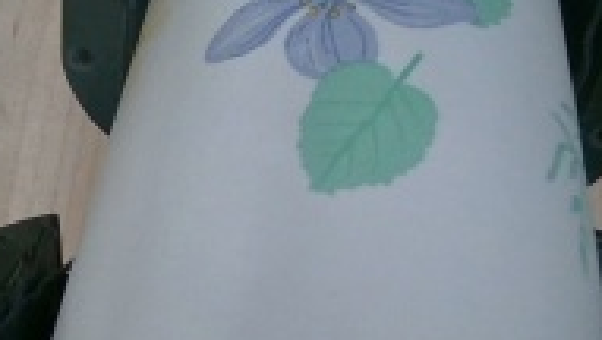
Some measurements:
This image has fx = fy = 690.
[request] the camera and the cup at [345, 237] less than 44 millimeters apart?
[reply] No
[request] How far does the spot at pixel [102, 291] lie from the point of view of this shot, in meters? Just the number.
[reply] 0.065
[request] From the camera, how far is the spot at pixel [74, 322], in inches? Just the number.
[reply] 2.6
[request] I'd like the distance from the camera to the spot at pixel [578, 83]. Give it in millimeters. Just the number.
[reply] 95
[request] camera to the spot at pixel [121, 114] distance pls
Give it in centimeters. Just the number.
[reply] 7.6
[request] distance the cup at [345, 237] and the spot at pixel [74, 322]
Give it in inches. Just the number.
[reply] 1.2
